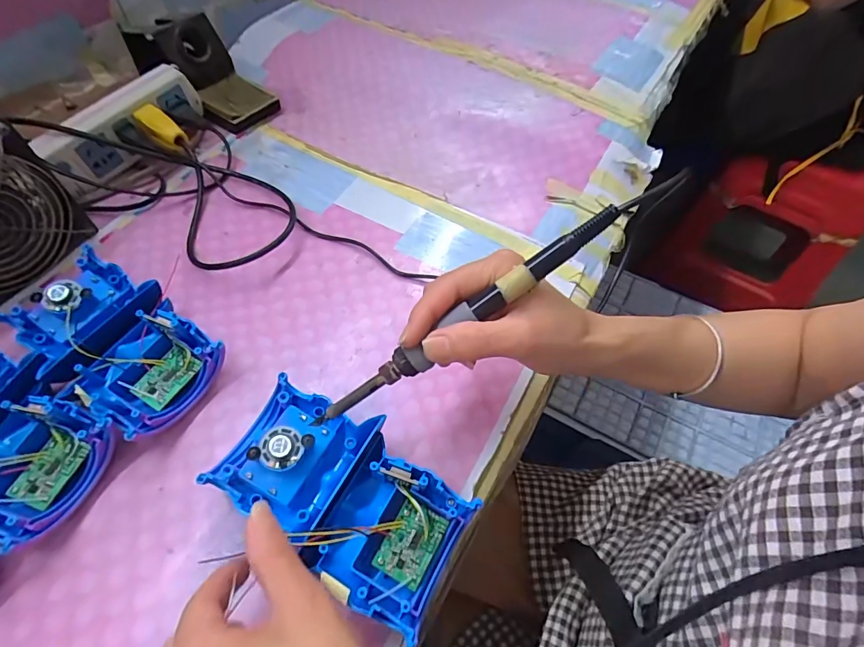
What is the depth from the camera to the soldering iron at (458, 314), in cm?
25.3
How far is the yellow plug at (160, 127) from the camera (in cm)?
44.0
